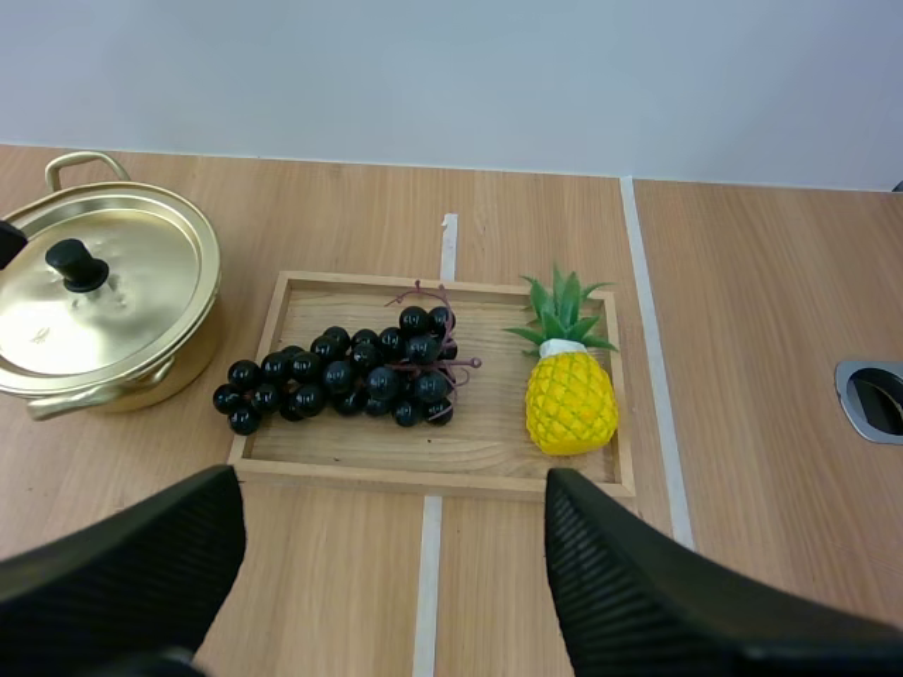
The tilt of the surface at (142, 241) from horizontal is 12°.
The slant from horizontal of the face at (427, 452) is 1°.
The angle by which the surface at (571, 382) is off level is 11°.
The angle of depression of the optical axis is 60°.
